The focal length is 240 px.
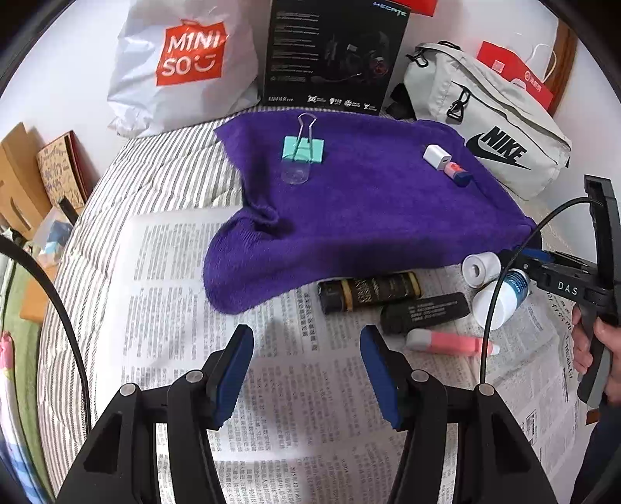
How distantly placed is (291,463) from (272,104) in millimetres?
445

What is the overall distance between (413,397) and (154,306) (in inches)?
6.32

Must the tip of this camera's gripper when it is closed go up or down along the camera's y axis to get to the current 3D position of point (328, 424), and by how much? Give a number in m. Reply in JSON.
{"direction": "down", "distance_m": 0.054}

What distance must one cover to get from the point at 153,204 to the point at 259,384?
0.191 meters

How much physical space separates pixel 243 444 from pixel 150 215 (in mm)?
197

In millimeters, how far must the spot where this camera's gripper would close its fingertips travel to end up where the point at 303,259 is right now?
42

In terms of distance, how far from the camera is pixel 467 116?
261 millimetres

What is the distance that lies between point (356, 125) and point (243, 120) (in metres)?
0.145

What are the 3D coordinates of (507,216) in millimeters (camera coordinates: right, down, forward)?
(263, -69, 224)

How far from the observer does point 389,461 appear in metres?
0.101

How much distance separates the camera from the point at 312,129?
257 mm

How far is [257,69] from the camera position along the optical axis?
0.883 ft

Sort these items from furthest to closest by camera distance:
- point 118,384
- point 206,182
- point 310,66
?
point 310,66
point 206,182
point 118,384

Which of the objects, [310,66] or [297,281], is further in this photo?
[310,66]

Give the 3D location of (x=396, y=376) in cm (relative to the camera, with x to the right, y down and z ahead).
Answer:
(3.2, 3.8, 7.5)

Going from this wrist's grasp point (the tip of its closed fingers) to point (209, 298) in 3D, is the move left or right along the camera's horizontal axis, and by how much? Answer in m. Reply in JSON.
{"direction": "left", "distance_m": 0.061}

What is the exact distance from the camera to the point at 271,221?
0.505 ft

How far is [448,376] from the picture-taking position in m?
0.136

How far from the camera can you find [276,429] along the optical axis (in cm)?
11.1

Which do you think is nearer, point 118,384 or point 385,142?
point 118,384

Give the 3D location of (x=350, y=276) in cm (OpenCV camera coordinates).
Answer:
(3.1, 0.5, 16.6)

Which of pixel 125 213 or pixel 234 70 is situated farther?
pixel 234 70

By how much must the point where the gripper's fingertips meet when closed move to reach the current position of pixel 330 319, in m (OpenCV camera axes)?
(0.016, -0.002, 0.024)

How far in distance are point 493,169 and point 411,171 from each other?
222mm

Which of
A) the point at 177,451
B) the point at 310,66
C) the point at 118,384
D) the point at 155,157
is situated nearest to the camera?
the point at 177,451

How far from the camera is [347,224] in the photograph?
0.635 ft

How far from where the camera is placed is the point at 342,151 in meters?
0.255
